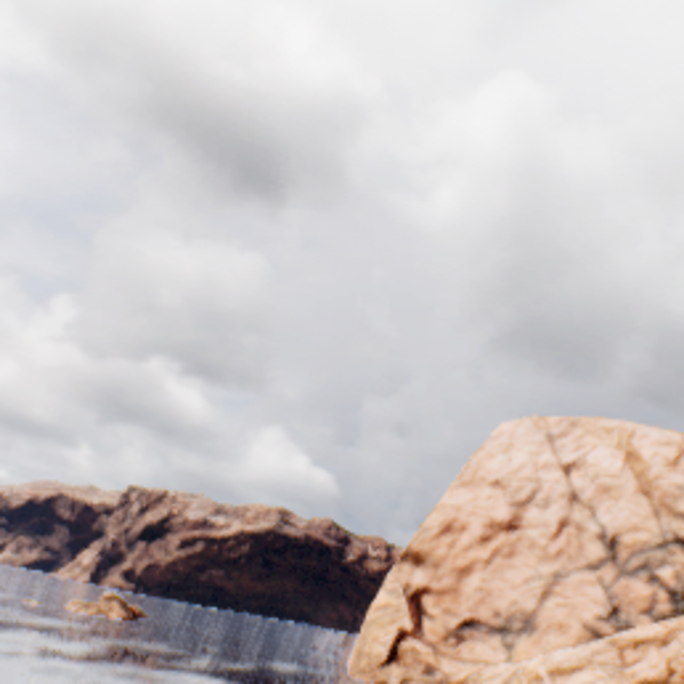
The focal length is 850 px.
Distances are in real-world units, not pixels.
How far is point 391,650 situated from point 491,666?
8.39 meters

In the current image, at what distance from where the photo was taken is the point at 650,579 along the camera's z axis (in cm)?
7669

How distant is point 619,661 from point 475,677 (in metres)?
15.6

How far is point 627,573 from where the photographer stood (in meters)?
78.1

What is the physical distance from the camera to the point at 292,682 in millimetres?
62402

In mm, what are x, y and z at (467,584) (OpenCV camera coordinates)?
(11912, 22414, 82694)

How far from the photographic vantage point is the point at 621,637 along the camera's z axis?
6017cm

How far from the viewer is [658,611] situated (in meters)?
74.7

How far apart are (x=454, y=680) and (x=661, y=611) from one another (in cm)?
1889

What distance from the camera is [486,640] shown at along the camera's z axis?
260 feet

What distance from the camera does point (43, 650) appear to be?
184 feet

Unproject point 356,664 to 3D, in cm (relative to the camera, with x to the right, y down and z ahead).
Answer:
(126, 2657, 7427)

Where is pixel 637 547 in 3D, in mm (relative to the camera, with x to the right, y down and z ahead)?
(26787, 18180, 79041)

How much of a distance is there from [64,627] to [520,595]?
1571 inches

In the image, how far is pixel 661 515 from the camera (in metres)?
79.0

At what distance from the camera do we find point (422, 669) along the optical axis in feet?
239
